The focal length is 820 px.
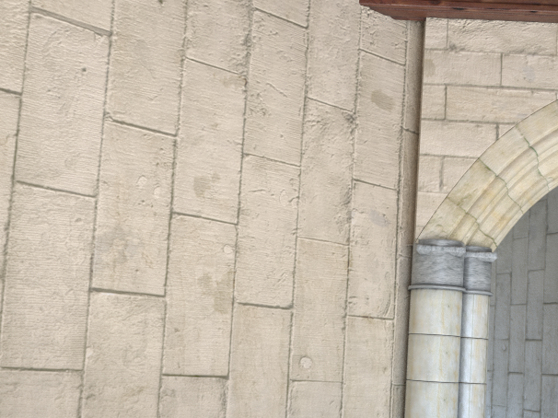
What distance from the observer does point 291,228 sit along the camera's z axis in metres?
3.82

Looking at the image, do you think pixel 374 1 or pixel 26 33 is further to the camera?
pixel 374 1

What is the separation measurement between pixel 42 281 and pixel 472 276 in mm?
2143

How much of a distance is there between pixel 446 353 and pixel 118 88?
197cm

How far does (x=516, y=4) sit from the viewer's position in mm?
4147

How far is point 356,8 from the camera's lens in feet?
13.8

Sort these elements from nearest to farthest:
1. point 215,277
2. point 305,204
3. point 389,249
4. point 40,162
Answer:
point 40,162 < point 215,277 < point 305,204 < point 389,249

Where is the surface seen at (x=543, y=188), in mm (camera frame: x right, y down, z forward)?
(1408, -113, 4281)

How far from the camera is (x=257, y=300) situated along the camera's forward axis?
367 centimetres

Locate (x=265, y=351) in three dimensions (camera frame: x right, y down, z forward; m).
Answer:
(-0.06, 0.64, 3.67)

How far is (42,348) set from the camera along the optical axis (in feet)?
10.1

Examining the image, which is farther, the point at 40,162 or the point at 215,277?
the point at 215,277

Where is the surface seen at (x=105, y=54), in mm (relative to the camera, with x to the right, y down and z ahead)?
(-685, -607, 3372)

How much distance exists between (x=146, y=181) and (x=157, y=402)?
2.97 feet

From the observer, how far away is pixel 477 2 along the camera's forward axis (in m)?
4.17

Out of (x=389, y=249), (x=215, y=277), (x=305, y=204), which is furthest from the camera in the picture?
(x=389, y=249)

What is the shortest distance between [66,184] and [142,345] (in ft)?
2.30

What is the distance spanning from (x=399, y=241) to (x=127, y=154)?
155 cm

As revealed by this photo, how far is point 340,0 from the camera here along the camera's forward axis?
4152 millimetres

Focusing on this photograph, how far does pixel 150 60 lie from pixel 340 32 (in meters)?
1.08

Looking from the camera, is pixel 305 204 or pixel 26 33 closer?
pixel 26 33

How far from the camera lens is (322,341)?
386cm

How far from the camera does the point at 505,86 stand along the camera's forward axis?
166 inches
